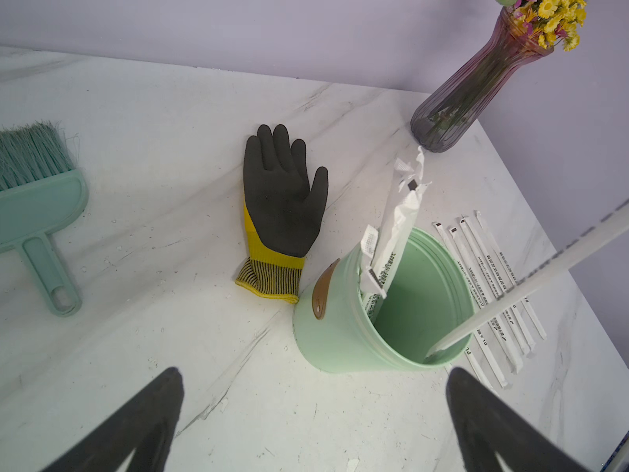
**Question:** If a spotlight sweeping sideways lit the green hand brush at (15, 185) first and then the black-and-yellow rubber-coated work glove at (285, 205), which way was it moving, right or left?
**Answer:** Right.

**Question:** If the gripper and the black-and-yellow rubber-coated work glove at (285, 205) were listed in the camera's left-to-right order, would the black-and-yellow rubber-coated work glove at (285, 205) come last?
**Answer:** No.

**Question:** For a grab at the centre of this view, which way should the robot correct to get the green hand brush at (15, 185), right or left?
**Answer:** Left.

